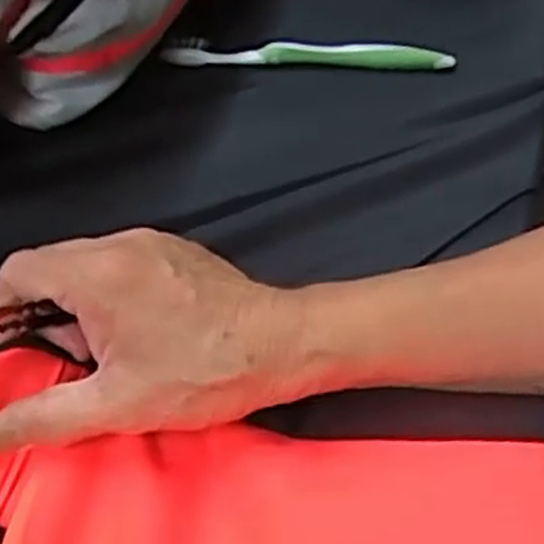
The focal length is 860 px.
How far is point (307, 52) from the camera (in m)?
0.553
